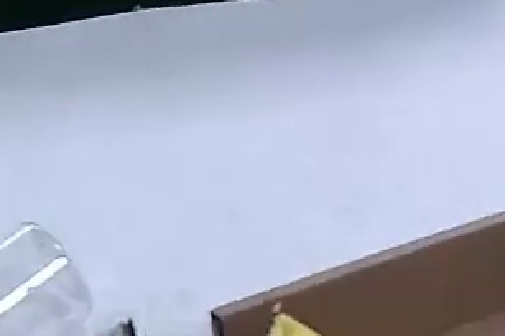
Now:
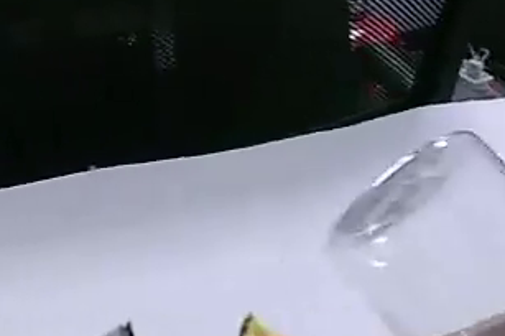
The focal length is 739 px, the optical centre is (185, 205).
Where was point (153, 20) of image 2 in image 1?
out of view
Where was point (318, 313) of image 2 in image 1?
[361, 175]
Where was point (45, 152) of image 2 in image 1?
out of view
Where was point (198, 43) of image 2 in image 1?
out of view
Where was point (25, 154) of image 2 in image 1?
out of view
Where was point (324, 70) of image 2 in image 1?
out of view
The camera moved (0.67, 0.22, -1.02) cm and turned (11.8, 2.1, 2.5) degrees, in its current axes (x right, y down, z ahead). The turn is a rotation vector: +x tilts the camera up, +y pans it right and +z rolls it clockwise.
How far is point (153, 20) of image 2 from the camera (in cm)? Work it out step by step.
In image 1: out of view, so can't triangulate
Depth by eye ≈ 54.2 cm
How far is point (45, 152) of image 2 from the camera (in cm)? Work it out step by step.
In image 1: out of view, so can't triangulate
Depth by eye ≈ 60.4 cm
